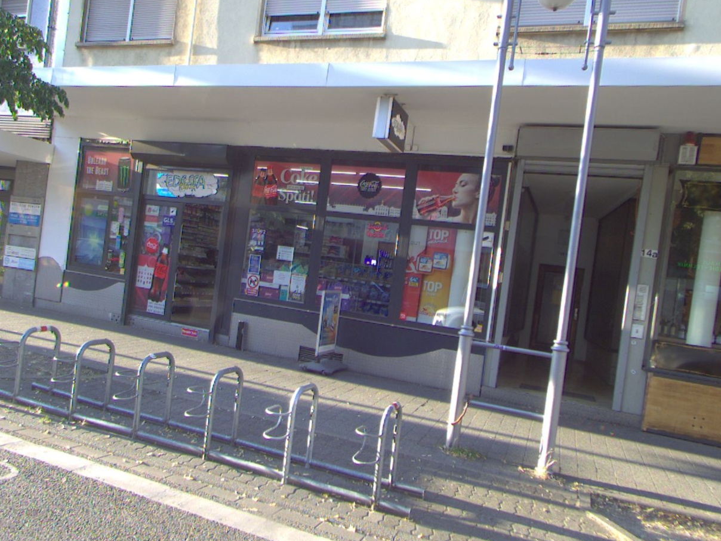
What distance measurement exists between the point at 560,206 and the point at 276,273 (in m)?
5.79

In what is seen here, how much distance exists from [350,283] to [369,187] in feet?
6.97

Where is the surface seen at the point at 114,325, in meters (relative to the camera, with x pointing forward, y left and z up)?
(10.33, 4.45, -0.95)

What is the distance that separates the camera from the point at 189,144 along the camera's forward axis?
9751 mm

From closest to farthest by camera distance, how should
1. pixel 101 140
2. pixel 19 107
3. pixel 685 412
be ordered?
pixel 19 107 → pixel 685 412 → pixel 101 140

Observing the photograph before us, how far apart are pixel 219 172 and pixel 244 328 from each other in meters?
2.57

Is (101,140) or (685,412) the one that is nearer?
(685,412)

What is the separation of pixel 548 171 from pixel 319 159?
341cm

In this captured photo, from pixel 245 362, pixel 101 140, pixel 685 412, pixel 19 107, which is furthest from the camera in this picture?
pixel 101 140

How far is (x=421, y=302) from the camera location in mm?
8844

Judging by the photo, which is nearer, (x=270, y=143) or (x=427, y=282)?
(x=427, y=282)

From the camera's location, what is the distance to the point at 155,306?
10.3m

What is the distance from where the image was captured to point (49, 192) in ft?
36.6

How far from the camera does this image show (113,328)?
9.99m

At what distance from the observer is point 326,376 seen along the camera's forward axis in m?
8.37

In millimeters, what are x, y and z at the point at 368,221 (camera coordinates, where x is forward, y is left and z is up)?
(9059, -113, 716)

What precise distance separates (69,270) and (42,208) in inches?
53.5

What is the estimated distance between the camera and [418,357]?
342 inches

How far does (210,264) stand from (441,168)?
6.87m

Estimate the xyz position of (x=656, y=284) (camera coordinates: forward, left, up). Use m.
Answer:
(7.81, -3.75, -0.18)

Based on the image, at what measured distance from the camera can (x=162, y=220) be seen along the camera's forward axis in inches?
411

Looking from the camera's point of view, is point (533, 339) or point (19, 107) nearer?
point (19, 107)

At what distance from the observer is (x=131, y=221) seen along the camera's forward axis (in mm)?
10487
